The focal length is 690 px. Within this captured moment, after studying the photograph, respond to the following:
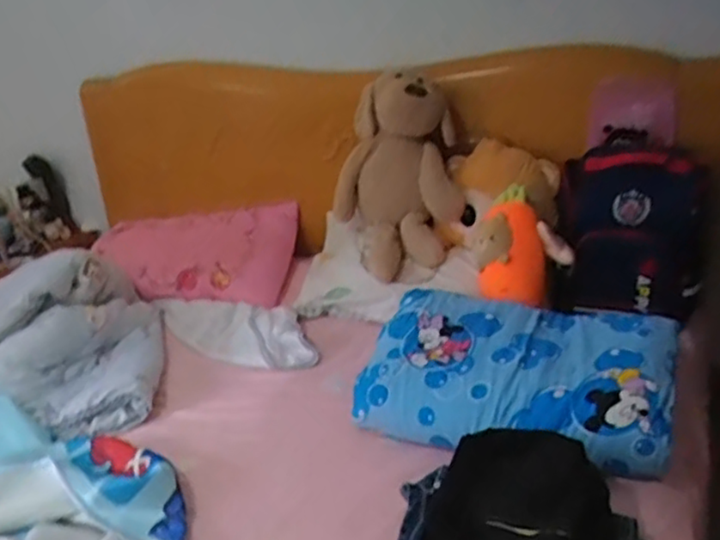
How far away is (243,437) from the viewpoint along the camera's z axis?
1.364 meters

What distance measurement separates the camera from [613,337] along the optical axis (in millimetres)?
1371

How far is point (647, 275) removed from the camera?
151.4cm

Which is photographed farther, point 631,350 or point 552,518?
point 631,350

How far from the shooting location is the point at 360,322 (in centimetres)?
175.0

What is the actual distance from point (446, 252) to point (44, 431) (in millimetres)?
1017

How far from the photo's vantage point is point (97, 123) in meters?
2.346

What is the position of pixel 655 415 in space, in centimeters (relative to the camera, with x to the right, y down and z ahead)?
(50.0, 24.7, 116.9)

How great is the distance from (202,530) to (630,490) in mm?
728

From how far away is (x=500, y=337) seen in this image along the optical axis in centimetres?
134.8

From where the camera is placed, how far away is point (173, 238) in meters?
2.059

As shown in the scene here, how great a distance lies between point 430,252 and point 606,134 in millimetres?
521

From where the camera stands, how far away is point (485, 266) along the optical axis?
1589mm

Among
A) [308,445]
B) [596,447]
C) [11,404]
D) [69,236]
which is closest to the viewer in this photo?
[596,447]

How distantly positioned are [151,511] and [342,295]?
75.5 centimetres

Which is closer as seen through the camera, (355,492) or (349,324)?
(355,492)

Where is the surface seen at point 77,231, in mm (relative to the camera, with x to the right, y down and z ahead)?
(-1053, -143, 2573)

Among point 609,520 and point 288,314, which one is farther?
point 288,314

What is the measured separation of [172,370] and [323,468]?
1.876ft

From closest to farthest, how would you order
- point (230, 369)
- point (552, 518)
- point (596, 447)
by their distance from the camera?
point (552, 518)
point (596, 447)
point (230, 369)

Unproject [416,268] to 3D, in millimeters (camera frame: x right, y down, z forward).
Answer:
(144, -3, 1762)

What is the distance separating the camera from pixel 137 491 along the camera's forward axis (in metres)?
1.211

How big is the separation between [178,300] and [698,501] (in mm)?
1298
